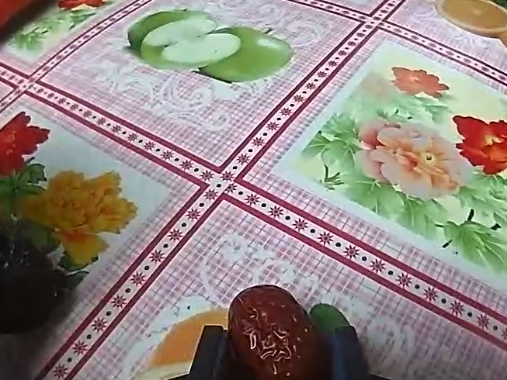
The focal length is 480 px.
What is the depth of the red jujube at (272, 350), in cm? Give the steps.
Physical size ≈ 2.0 cm
Edge pixels: (247, 367), (314, 324)
Apparent size = sqrt((314 - 247)^2 + (367 - 324)^2) = 80 px
Distance from the camera = focal length * physical size / apparent size = 480 * 2.0 / 80 = 12.0 cm
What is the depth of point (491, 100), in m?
0.19
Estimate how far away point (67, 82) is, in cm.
20.1
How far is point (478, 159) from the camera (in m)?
0.17
